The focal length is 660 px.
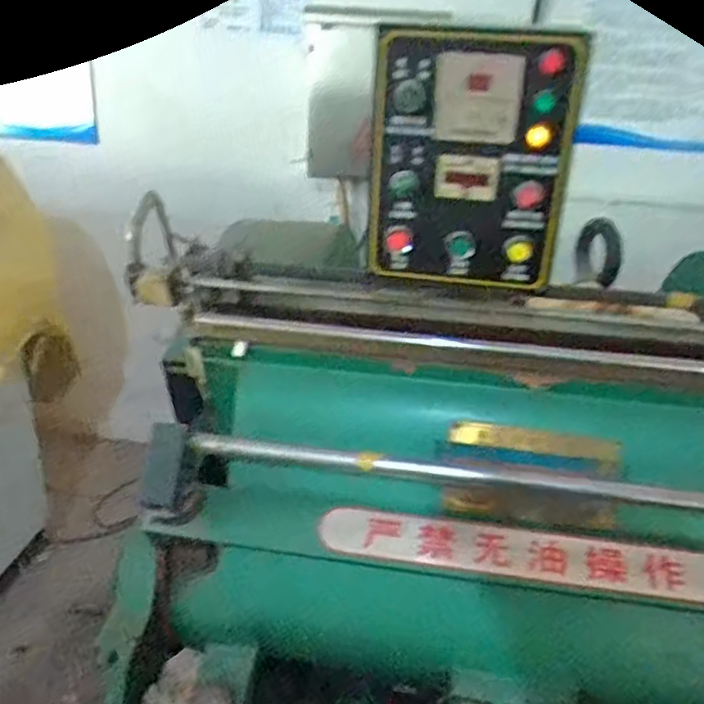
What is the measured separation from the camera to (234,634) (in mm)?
946

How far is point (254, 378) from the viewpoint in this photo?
0.963 meters

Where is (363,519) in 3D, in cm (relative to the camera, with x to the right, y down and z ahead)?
(1.4, 22.0, 86.2)

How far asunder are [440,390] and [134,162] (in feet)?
5.948

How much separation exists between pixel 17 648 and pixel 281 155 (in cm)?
161.7

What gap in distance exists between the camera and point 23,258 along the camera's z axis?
171.1cm

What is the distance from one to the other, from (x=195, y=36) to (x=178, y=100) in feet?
0.716

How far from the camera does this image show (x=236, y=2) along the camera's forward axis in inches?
79.32

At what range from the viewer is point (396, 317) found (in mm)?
928

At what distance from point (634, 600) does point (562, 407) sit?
0.253 metres

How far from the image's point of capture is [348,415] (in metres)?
0.957

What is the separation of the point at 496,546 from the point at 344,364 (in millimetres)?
318

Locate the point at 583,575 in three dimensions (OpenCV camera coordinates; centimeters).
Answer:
(27.8, 27.0, 79.2)

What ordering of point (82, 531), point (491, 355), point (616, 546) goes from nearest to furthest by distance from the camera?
point (616, 546) → point (491, 355) → point (82, 531)

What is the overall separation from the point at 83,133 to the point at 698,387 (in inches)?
83.74

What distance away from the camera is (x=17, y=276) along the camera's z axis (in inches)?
68.19

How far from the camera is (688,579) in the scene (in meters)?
0.790

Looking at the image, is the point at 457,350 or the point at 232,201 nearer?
the point at 457,350

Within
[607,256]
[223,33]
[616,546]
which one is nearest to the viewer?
[616,546]

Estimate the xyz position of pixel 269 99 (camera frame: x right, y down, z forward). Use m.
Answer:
(-0.264, -0.811, 2.111)

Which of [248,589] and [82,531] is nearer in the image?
[248,589]

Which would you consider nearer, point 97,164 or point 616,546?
point 616,546

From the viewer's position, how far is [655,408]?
2.857 feet
